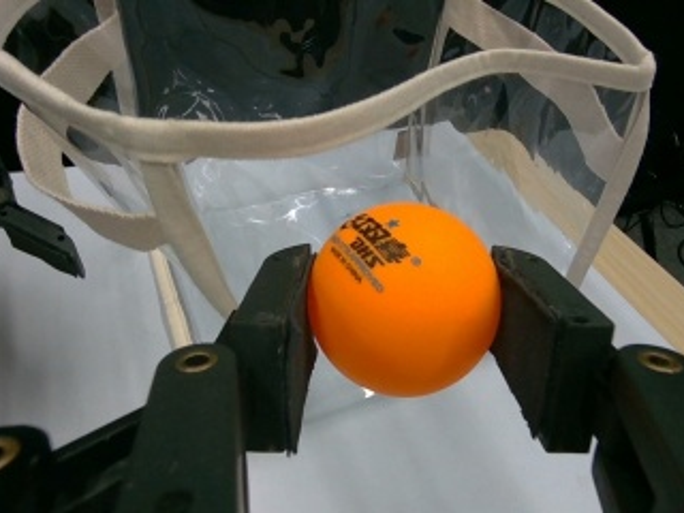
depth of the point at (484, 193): 45 centimetres
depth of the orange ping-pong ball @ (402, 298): 8 centimetres
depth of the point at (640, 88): 18 centimetres
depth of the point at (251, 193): 41 centimetres
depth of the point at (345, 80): 38 centimetres
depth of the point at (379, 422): 28 centimetres
